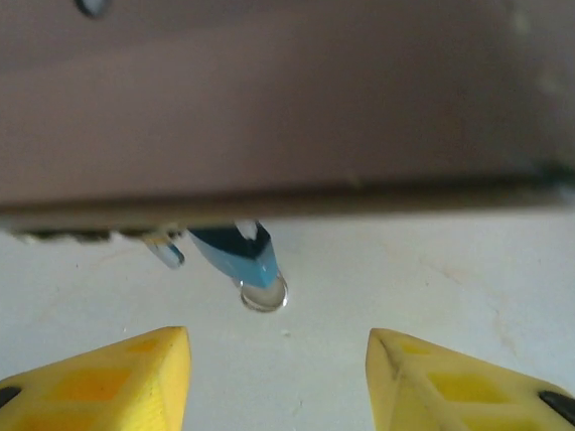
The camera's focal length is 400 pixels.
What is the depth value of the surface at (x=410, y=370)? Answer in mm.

Around 74 millimeters.

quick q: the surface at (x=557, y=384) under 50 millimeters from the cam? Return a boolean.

False

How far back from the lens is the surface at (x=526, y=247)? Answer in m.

Around 0.109 meters.

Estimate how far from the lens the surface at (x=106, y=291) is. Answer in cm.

Around 14.2 centimeters.

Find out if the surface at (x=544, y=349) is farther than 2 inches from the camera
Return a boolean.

True

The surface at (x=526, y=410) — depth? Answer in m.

Around 0.062 meters.

